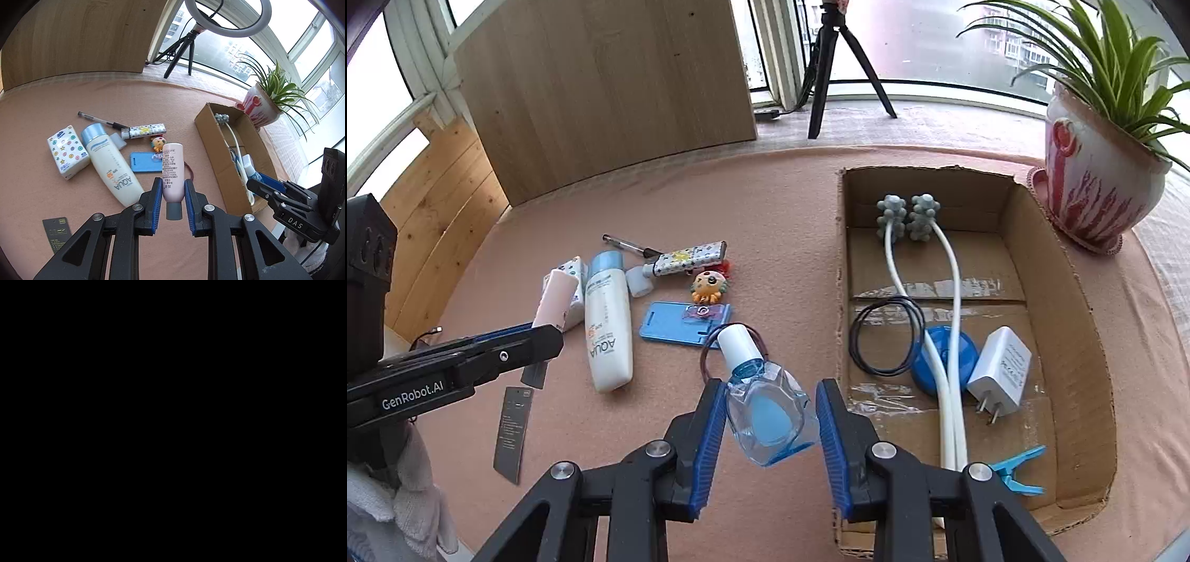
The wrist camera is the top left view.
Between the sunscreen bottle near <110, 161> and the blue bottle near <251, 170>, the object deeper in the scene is the blue bottle.
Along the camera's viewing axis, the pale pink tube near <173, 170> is 11.3 cm out.
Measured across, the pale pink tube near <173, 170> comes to 1.8 cm.
